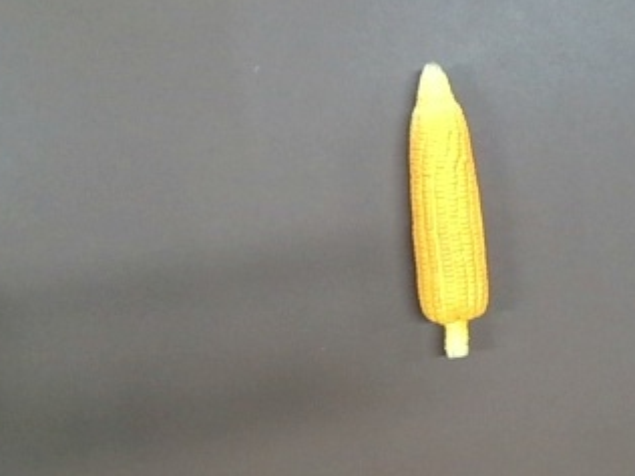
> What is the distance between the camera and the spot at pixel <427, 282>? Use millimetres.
In camera coordinates, the spot at pixel <427, 282> has a depth of 551 millimetres.
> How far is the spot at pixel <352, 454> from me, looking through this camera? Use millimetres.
The spot at pixel <352, 454> lies at roughly 606 millimetres from the camera.
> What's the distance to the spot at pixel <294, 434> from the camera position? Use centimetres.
Seen from the camera, the spot at pixel <294, 434> lies at a depth of 61 centimetres.
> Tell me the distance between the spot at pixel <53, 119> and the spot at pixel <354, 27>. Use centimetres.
Measured point to point, the spot at pixel <53, 119> and the spot at pixel <354, 27> are 23 centimetres apart.
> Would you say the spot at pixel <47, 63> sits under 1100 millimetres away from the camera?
Yes
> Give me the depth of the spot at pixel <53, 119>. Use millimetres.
The depth of the spot at pixel <53, 119> is 598 millimetres.
